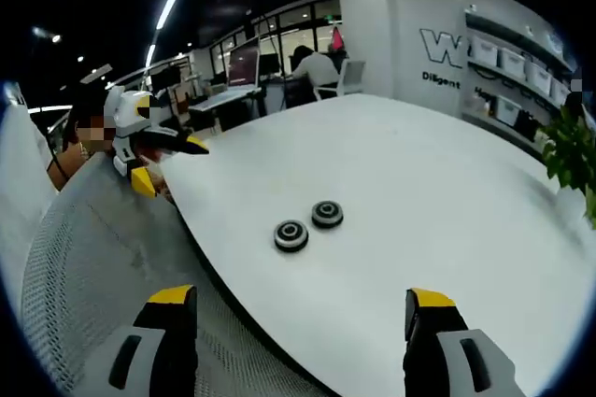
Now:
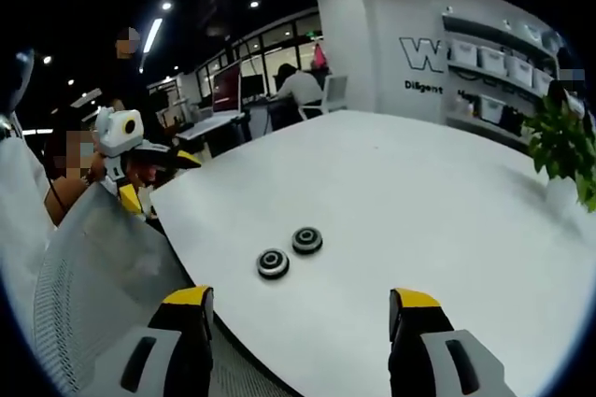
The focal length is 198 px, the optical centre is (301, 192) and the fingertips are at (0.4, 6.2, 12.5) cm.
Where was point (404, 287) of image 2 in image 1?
[421, 287]
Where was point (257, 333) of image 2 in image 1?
[270, 310]
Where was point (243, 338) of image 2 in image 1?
[254, 315]
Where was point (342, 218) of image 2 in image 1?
[362, 195]
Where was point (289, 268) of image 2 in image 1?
[308, 242]
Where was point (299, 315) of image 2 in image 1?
[317, 292]
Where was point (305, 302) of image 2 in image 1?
[324, 278]
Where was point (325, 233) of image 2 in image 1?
[344, 208]
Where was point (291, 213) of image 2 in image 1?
[310, 186]
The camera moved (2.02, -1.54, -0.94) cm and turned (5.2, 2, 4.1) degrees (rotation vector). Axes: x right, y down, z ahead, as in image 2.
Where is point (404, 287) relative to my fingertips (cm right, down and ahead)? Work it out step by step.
Same point in image 1: (421, 287)
Lens distortion: too large to triangulate
Depth ≈ 20.0 cm
Right of the camera ≈ 12.8 cm
Down from the camera ≈ 11.7 cm
Offset = (right, down, depth) - fingertips = (12.8, 11.7, 20.0) - (0.4, 6.2, 12.5) = (12.4, 5.5, 7.5) cm
Between the fingers? no
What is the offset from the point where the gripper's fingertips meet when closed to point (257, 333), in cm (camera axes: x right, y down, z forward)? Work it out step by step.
Same point in image 1: (270, 310)
Lens distortion: too large to triangulate
Depth ≈ 17.4 cm
Right of the camera ≈ -4.9 cm
Down from the camera ≈ 15.6 cm
Offset = (right, down, depth) - fingertips = (-4.9, 15.6, 17.4) - (0.4, 6.2, 12.5) = (-5.3, 9.4, 4.9) cm
Between the fingers? no
